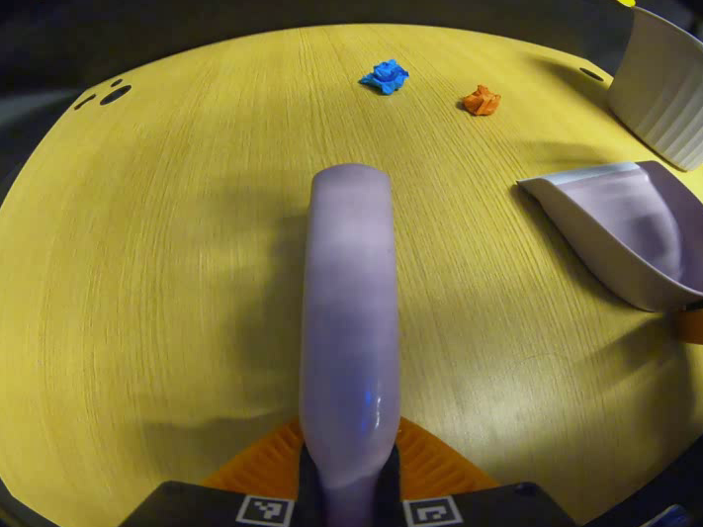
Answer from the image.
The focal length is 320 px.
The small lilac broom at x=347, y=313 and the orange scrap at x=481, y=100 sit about 28.0 centimeters from each other.
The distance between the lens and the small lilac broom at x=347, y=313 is 11.2 centimeters.
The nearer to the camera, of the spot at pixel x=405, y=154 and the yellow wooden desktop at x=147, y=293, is the yellow wooden desktop at x=147, y=293.
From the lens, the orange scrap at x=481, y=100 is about 25.4 centimeters away.
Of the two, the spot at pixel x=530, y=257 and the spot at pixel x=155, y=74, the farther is the spot at pixel x=155, y=74.
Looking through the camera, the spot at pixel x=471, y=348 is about 17.0 centimeters away.
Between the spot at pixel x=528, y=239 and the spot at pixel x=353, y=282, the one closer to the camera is the spot at pixel x=353, y=282.
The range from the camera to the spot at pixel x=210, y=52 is 37.4 centimeters.
